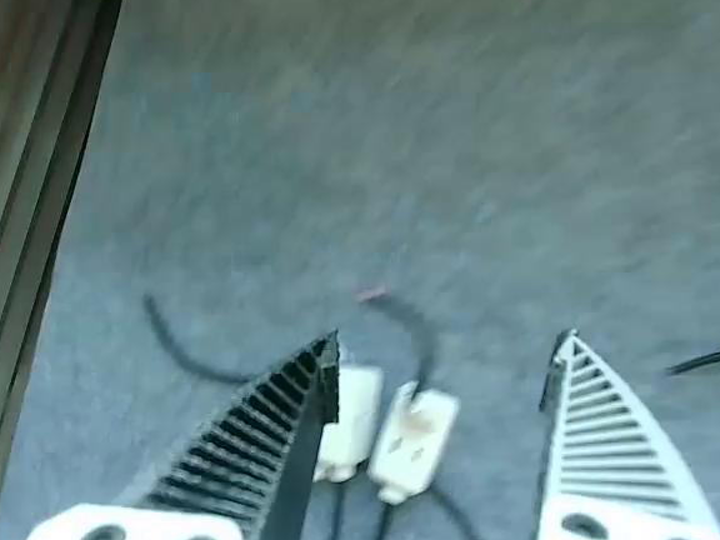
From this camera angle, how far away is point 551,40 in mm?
315

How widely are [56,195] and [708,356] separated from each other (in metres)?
0.445

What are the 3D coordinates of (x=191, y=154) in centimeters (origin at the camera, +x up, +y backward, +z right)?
(7.9, -38.8, -11.4)

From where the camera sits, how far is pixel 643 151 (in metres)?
0.288

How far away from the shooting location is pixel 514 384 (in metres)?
0.289

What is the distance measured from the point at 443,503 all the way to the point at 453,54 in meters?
0.252

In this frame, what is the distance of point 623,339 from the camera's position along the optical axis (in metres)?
0.276

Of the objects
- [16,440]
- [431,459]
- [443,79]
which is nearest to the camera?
[431,459]

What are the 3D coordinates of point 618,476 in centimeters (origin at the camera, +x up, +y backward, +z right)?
(-3.1, -8.3, 3.8)

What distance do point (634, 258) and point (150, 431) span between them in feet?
0.982

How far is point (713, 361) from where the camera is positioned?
26.1cm

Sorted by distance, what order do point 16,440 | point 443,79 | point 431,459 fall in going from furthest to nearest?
point 16,440
point 443,79
point 431,459

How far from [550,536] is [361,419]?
0.754ft

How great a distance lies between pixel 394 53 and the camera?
0.348 metres

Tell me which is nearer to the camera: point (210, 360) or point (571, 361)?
point (571, 361)

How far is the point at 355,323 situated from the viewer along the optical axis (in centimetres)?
32.5

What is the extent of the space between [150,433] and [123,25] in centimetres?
30.1

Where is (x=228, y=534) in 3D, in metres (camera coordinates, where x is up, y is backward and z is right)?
(-0.035, -0.074, -0.017)

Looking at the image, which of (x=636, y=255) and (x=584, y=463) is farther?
(x=636, y=255)

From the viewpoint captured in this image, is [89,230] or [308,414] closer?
[308,414]

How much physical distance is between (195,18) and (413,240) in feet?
0.779

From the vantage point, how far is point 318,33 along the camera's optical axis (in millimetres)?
370

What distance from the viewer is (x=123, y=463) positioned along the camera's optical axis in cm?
36.0
